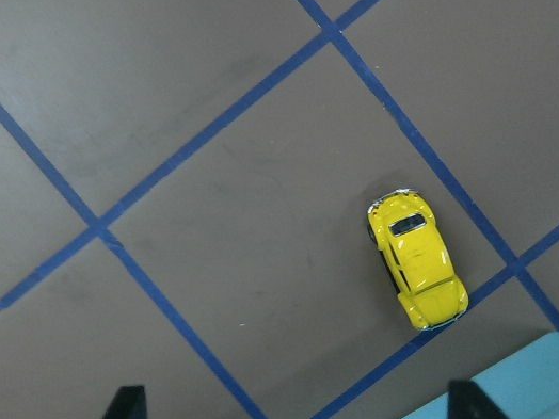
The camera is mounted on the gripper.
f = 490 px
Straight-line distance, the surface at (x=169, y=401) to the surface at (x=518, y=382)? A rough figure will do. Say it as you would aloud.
Twenty-seven centimetres.
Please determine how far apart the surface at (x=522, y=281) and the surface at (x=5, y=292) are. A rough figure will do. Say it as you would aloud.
Forty-two centimetres.
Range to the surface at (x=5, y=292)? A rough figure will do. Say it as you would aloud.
Thirty-nine centimetres.
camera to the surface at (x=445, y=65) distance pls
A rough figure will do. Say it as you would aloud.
Thirty-eight centimetres.
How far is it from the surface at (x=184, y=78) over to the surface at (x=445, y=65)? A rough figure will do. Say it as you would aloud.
Twenty centimetres.
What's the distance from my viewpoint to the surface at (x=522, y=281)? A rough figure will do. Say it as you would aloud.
Forty centimetres.
